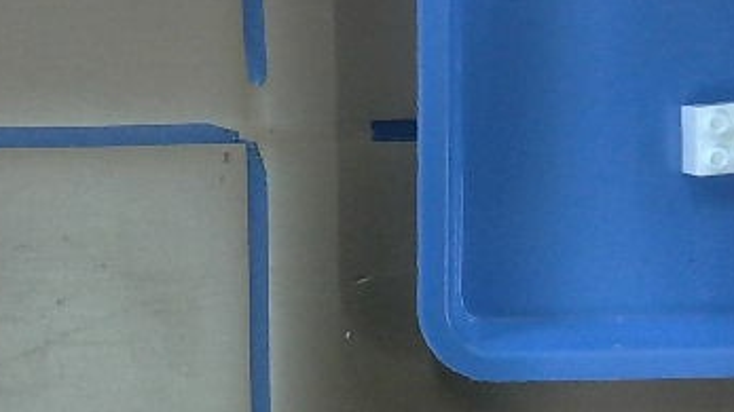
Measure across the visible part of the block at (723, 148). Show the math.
Real size ~ 3.2 cm
Edges: (723, 104), (723, 174)
Size in pixels = 174 - 104 = 70 px
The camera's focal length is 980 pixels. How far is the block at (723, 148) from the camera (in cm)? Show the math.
Distance = focal length * real size / size in pixels = 980 * 3.2 / 70 = 44.8 cm
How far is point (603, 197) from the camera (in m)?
0.480
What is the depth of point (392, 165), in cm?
47.9
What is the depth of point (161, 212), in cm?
48.5
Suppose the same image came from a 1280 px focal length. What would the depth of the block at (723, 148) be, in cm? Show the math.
Distance = focal length * real size / size in pixels = 1280 * 3.2 / 70 = 58.5 cm
